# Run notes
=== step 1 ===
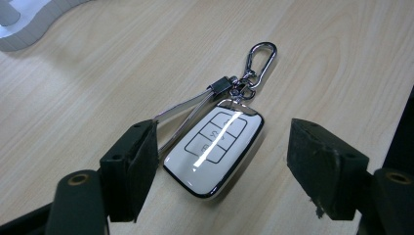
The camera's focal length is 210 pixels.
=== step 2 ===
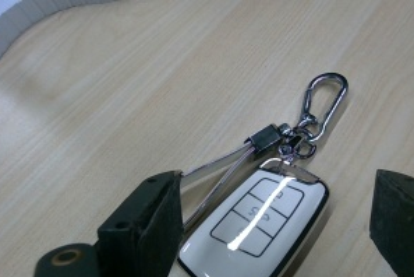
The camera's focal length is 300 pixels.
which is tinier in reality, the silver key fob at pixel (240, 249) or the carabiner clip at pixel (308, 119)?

carabiner clip

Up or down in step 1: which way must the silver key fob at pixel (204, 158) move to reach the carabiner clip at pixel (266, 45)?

up

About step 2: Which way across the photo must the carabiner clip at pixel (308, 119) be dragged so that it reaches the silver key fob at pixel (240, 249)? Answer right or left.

left

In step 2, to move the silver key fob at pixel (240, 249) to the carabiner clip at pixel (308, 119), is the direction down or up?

up

